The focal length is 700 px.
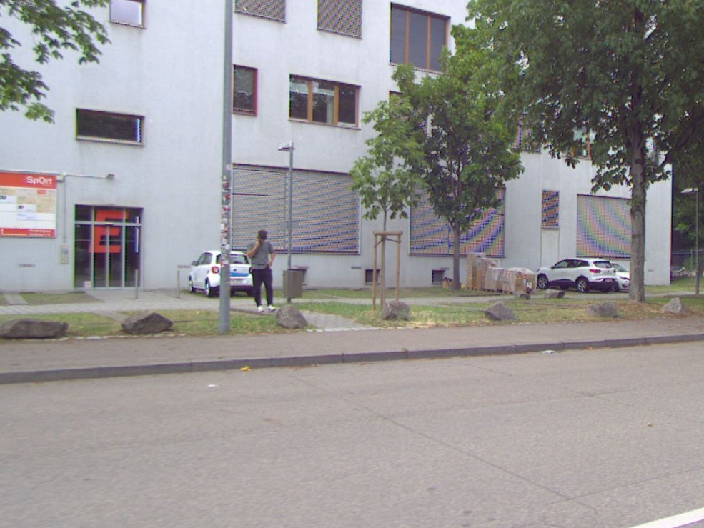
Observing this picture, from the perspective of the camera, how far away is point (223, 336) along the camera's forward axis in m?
10.6

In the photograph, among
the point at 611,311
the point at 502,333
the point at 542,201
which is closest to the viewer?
the point at 502,333

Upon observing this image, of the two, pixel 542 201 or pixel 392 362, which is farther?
pixel 542 201

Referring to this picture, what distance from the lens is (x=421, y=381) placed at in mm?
7897

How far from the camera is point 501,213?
117ft

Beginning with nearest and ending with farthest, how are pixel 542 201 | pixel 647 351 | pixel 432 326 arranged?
1. pixel 647 351
2. pixel 432 326
3. pixel 542 201

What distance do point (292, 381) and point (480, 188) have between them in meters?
21.8

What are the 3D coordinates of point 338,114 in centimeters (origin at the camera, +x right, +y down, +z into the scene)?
(-61, -730, 3609)

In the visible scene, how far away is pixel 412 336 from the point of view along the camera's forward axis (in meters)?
11.2

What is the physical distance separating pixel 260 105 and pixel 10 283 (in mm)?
11193

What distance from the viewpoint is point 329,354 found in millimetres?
9504

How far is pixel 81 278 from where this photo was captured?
3148 cm

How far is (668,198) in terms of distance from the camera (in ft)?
159

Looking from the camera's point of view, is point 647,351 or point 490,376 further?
point 647,351

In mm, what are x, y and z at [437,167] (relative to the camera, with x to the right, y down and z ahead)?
(3658, -3944, 29705)

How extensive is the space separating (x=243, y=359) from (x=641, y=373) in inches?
198

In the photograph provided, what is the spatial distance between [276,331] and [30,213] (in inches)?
693

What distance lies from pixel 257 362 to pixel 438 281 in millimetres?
25197

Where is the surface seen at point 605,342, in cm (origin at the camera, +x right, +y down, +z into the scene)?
(434, 129, 1167)

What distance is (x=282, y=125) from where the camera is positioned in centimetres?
3002

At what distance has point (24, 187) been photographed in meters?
25.7

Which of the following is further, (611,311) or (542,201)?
(542,201)

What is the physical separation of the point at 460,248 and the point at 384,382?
27.1 metres
